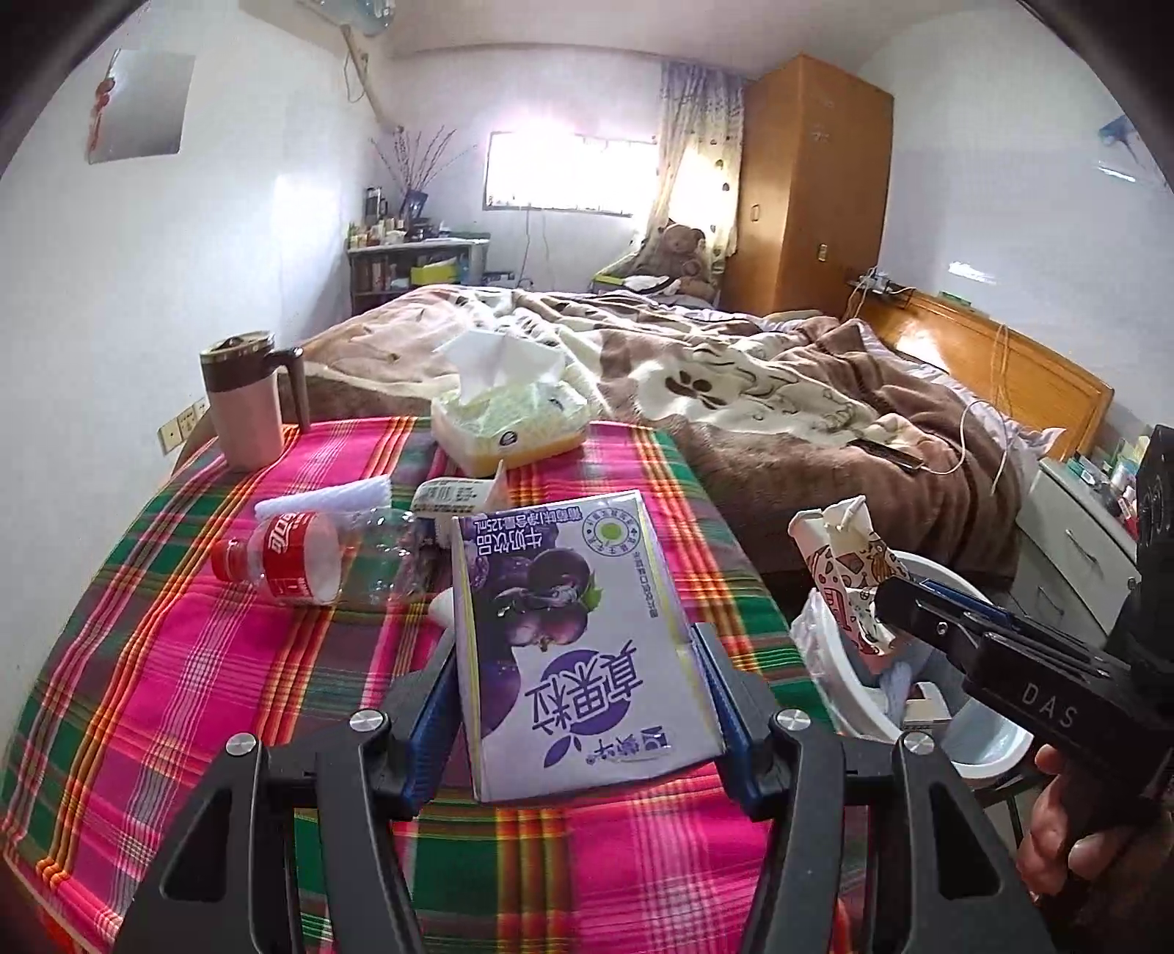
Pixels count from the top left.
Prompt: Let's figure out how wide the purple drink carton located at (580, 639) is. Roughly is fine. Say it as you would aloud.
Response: five centimetres

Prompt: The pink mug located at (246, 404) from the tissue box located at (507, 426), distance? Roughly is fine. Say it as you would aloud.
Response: twenty-seven centimetres

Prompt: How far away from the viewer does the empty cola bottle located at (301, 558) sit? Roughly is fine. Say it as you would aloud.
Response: twenty-two centimetres

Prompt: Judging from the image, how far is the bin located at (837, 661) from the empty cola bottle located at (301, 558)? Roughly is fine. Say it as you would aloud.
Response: thirty-four centimetres

